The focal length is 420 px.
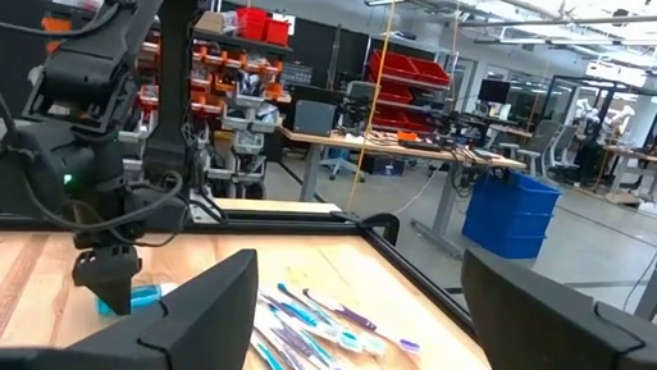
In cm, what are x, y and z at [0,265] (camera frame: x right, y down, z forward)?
(-41.2, 10.1, 50.2)

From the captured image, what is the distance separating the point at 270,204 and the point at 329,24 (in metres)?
4.921

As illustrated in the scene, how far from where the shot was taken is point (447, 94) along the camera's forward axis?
5.425 meters

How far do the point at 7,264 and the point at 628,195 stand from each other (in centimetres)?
679.0

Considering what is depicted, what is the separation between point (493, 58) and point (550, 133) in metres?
1.403

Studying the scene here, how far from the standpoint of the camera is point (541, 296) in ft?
0.249

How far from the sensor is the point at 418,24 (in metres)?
5.662

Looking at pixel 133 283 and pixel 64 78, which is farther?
pixel 133 283

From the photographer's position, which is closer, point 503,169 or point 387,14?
point 503,169

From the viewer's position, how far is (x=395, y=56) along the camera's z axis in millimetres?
5284

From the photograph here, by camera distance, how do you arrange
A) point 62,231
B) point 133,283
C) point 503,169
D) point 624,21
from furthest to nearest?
point 624,21 → point 503,169 → point 62,231 → point 133,283

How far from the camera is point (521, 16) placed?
5.571 metres

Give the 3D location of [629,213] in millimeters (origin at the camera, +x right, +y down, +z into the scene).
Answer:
(3904, 368, 5387)

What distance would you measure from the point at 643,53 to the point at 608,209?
208.5cm

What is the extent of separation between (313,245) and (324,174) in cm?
381.4

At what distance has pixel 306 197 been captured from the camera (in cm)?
298.5

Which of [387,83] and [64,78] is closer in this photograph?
[64,78]

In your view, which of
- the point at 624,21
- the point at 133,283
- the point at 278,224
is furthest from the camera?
the point at 624,21

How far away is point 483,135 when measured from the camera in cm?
518.6

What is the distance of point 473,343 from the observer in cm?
54.0

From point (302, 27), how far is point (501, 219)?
11.110ft

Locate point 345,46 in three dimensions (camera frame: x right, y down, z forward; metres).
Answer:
(0.213, -1.797, 5.414)

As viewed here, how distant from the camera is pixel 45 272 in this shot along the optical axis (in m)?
0.508
